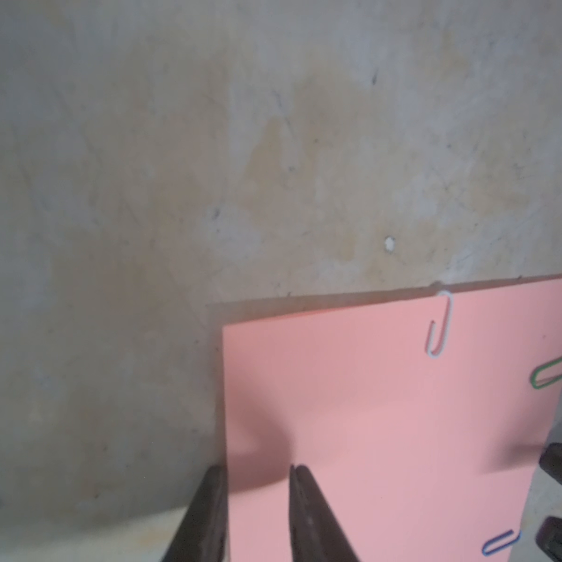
(1) Working up from the photo's lower edge, would the blue clip at (507, 533) be met later than the green clip at (539, 385)?
Solution: no
(2) Which of the blue clip at (507, 533) or the green clip at (539, 385) survives longer if the picture is cropped upward from its bottom?
Solution: the green clip
(3) Would panning the wrist camera slightly right bring the blue clip at (507, 533) nearer the image centre?
Solution: yes
(4) With sorted(objs, key=lambda o: o.x), would the blue clip at (507, 533) appear after or before a detection at the image's centre column?
Solution: after
